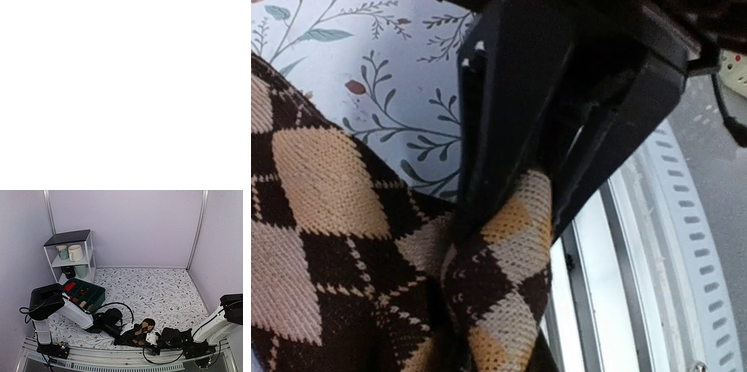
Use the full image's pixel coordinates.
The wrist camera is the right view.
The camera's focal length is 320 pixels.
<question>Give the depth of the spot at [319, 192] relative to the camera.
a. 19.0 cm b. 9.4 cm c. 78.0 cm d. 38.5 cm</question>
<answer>b</answer>
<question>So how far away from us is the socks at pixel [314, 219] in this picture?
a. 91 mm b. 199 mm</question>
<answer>a</answer>
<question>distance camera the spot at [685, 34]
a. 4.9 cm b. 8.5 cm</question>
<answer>b</answer>
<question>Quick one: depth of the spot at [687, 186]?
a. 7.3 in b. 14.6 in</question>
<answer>a</answer>
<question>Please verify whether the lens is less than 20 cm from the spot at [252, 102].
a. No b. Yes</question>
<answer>b</answer>
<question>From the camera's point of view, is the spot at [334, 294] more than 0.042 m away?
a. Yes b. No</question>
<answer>a</answer>
